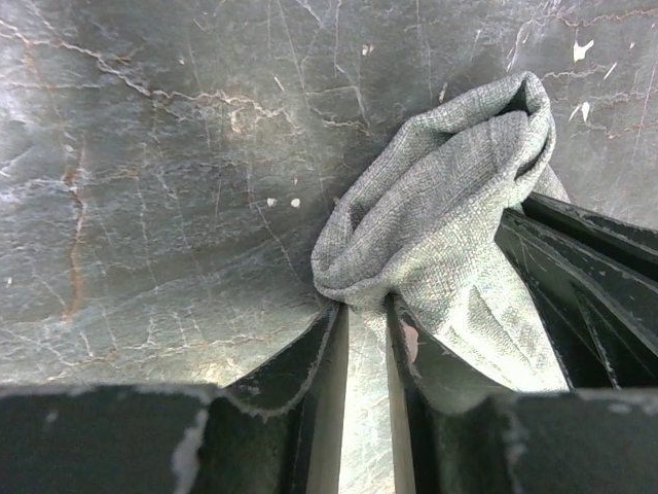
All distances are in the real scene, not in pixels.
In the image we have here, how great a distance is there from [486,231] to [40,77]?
11.2 centimetres

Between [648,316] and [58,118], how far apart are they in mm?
139

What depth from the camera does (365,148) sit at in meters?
0.129

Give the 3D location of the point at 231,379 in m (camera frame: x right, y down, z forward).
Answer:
(-0.031, 0.042, 0.145)

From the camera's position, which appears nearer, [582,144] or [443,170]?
[443,170]

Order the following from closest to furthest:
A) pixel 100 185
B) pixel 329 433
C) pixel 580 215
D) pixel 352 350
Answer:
1. pixel 329 433
2. pixel 100 185
3. pixel 580 215
4. pixel 352 350

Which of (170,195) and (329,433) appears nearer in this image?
(329,433)

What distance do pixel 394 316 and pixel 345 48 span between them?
71 millimetres

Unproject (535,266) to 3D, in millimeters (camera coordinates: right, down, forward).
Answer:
(65, 6, 133)

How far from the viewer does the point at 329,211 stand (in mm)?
134

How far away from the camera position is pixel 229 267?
0.127 metres

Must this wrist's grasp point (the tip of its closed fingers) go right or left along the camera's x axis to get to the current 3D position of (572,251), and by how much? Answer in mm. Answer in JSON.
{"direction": "right", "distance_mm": 56}

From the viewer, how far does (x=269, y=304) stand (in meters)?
0.138

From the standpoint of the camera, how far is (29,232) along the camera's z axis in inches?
3.98

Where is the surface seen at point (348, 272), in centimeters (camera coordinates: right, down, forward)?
(0.6, 0.8, 13.5)

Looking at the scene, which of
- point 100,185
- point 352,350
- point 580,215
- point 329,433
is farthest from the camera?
point 352,350

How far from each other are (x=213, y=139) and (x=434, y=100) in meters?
0.067

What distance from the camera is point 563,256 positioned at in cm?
11.9

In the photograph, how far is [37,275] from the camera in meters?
0.106

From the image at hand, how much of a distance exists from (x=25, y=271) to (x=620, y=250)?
147 millimetres

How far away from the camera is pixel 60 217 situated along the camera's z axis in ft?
0.337

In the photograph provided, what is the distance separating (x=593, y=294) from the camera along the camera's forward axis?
0.111m

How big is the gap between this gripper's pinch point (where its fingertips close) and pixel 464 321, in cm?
4.5

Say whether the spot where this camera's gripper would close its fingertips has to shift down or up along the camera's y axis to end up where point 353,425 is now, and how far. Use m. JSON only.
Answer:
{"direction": "down", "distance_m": 0.056}

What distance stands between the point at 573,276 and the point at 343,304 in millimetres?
67

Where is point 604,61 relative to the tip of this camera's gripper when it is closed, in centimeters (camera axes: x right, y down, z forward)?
(9.2, -9.0, 1.1)
